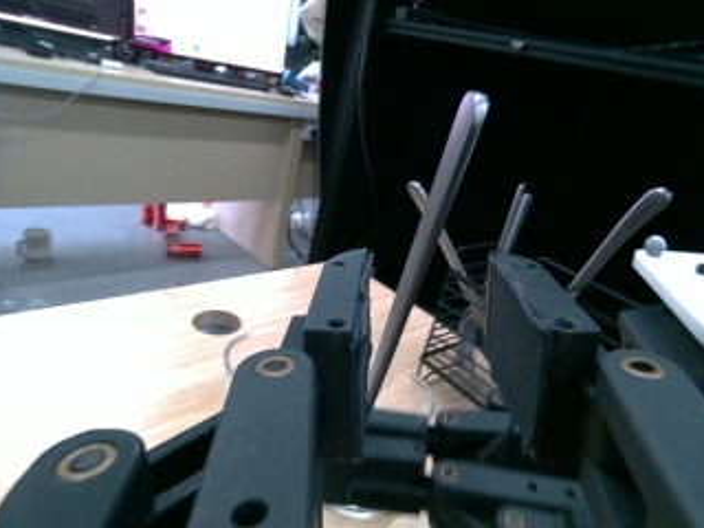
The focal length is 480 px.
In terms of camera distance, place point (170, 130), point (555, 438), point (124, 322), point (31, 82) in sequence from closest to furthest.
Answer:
1. point (555, 438)
2. point (124, 322)
3. point (31, 82)
4. point (170, 130)

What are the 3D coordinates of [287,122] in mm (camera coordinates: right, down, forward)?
(-254, -562, 1915)

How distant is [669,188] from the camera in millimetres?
1004

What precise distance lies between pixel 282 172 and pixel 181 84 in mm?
524

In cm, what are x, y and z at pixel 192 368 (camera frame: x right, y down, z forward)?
(-14.2, 9.4, 43.9)

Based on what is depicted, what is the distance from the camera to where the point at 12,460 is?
1.060ft

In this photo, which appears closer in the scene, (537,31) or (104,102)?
(537,31)

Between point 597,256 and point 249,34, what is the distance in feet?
6.40

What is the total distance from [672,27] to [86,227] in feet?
7.37

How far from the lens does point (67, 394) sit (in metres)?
0.38

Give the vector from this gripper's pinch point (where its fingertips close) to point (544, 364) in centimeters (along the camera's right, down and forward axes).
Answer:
(1.3, 0.8, -3.9)

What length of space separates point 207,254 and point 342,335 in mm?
2217

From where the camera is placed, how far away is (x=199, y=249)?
7.122 ft

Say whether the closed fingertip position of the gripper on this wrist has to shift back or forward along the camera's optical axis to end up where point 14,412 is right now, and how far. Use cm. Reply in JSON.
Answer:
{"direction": "forward", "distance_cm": 24.6}

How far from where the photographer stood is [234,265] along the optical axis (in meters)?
2.16

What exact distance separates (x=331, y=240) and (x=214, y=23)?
3.345 feet

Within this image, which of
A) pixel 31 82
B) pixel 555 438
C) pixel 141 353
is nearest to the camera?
pixel 555 438

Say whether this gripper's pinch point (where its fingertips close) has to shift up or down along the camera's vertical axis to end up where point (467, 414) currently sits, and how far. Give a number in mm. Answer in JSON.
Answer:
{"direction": "down", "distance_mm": 49}

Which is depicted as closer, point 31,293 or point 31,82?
point 31,82

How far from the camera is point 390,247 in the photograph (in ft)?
5.44

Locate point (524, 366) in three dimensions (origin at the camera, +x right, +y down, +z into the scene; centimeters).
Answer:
(3.0, 1.8, 8.2)

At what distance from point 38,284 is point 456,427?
1.90m

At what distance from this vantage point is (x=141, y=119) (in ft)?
5.12

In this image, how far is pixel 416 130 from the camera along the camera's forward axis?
4.962 ft

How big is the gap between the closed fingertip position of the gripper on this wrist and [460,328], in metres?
0.38

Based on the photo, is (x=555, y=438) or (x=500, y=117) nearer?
(x=555, y=438)

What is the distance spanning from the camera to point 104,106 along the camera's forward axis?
147.5 cm
